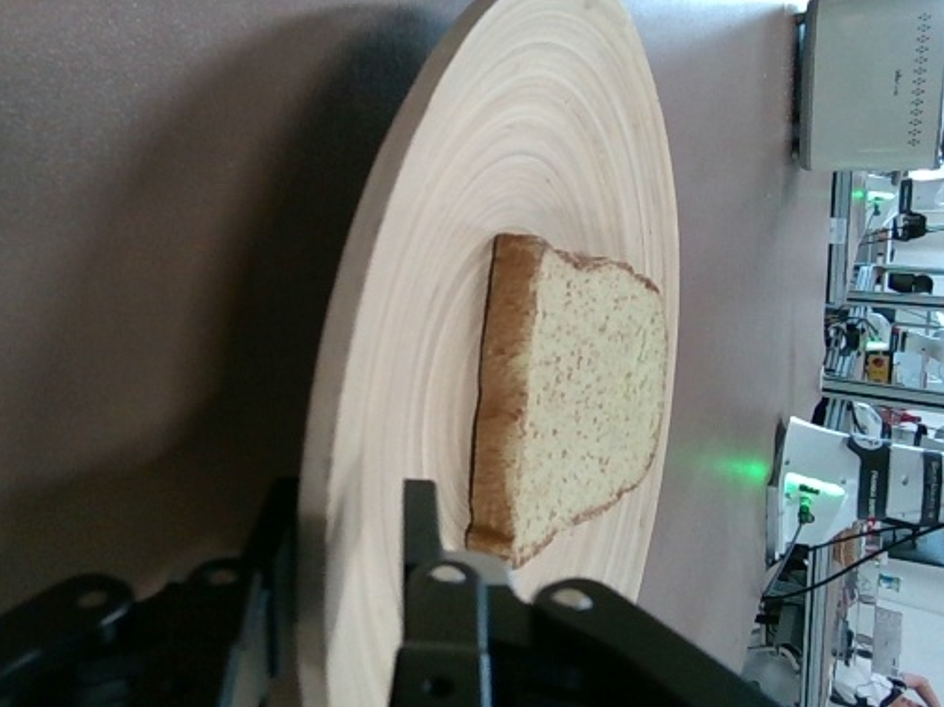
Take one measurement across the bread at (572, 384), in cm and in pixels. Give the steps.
Real span ≈ 10.7 cm
Opposite edges: (561, 529), (583, 256)
Span in pixels = √((583 − 561)² + (529 − 256)²) = 274 px
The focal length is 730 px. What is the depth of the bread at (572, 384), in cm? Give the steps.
Distance = focal length × real span / span in pixels = 730 × 10.7 / 274 = 28.5 cm
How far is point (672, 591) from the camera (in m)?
0.622
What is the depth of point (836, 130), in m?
1.005
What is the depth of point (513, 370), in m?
0.253
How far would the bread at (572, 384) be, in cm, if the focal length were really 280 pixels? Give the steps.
Distance = focal length × real span / span in pixels = 280 × 10.7 / 274 = 10.9 cm
